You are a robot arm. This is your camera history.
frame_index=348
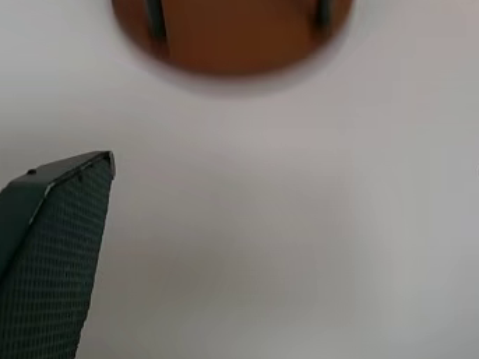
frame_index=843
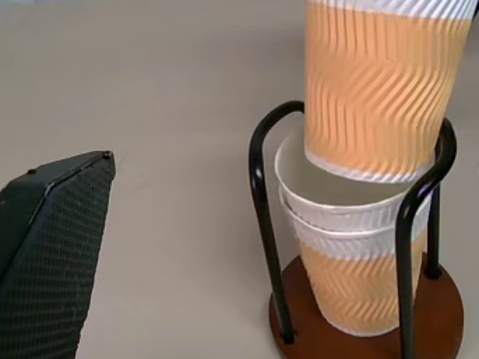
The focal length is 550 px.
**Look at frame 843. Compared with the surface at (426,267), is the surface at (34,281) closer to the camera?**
Yes

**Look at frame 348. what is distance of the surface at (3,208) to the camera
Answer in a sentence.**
The surface at (3,208) is at a depth of 7.3 cm.

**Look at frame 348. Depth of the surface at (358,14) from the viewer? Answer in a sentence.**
The camera sees the surface at (358,14) at a depth of 22.7 cm.

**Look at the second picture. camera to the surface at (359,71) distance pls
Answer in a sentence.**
The z-distance from the camera to the surface at (359,71) is 20.1 cm.

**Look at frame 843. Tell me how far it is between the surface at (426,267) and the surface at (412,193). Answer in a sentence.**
The distance of the surface at (426,267) from the surface at (412,193) is about 11.6 cm.

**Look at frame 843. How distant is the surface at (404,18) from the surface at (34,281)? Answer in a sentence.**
The direct distance between the surface at (34,281) and the surface at (404,18) works out to 16.0 cm.

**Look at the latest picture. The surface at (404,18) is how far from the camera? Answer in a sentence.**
The camera sees the surface at (404,18) at a depth of 18.7 cm.

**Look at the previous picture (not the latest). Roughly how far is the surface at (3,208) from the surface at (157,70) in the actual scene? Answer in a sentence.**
A string stretched from the surface at (3,208) to the surface at (157,70) would measure 15.2 cm.

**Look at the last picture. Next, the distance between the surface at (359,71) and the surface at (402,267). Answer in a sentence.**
The surface at (359,71) and the surface at (402,267) sit about 7.8 cm from each other.

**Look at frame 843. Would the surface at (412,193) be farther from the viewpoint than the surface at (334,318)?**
No

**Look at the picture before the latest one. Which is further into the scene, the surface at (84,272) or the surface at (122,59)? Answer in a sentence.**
As for the surface at (84,272) and the surface at (122,59), the farther away is the surface at (122,59).

